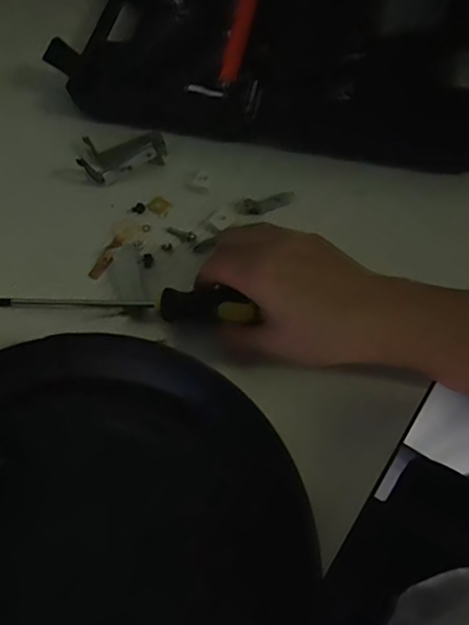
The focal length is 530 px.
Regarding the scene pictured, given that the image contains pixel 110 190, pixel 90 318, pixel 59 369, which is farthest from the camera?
pixel 110 190

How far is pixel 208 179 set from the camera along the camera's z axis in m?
0.416

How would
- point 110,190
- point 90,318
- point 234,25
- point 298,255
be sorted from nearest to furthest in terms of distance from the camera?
point 298,255
point 90,318
point 110,190
point 234,25

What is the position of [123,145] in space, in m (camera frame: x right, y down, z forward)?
(-0.089, -0.134, 0.429)

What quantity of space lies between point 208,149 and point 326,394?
217mm

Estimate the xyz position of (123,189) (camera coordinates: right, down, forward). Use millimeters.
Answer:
(-86, -95, 416)

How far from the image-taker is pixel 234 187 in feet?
1.367

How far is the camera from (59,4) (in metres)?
0.507

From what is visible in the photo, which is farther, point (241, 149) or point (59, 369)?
point (241, 149)

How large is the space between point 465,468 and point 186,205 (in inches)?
24.92

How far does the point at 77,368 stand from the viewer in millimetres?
332

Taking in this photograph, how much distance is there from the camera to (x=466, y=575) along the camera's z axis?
1.466 feet

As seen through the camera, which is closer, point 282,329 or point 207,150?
point 282,329

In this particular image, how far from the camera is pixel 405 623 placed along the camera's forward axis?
43.9cm

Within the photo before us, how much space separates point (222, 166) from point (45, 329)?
182 millimetres

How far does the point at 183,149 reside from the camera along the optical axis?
431 mm

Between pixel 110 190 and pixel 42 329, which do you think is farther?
pixel 110 190

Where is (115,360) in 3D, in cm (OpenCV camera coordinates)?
(-7.3, 3.0, 32.7)

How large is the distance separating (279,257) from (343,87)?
265 mm

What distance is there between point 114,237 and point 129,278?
0.041 m

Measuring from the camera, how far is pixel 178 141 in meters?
0.435

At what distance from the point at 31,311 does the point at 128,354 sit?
0.330ft

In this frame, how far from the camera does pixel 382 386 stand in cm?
35.3
